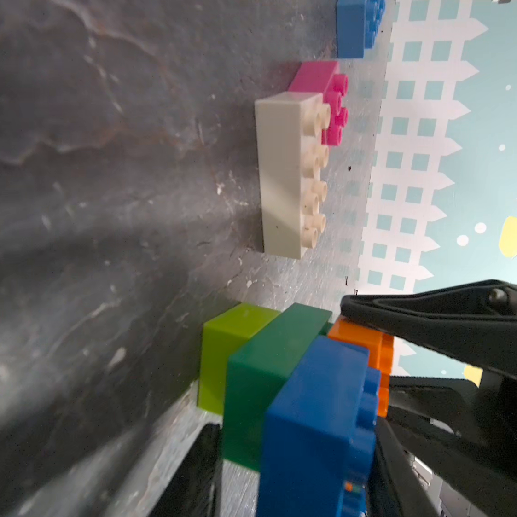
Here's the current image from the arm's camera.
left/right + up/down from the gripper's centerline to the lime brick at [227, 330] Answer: left 22 mm, then up 20 mm
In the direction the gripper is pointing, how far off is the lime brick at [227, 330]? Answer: 26 mm
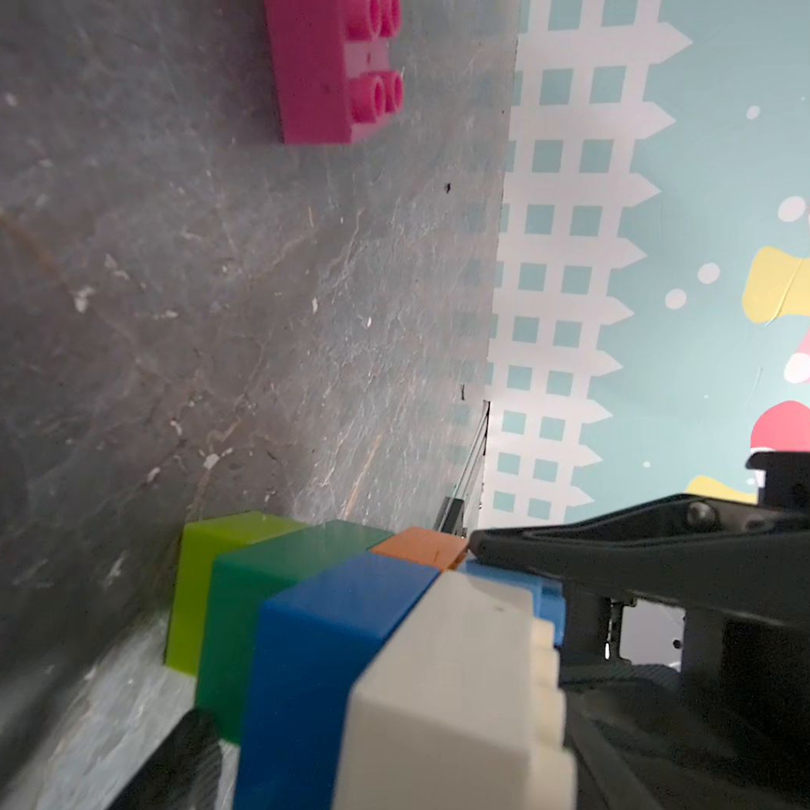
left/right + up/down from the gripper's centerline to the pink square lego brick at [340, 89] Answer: left 7 mm, then up 103 mm
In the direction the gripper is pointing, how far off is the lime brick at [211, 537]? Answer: 33 mm
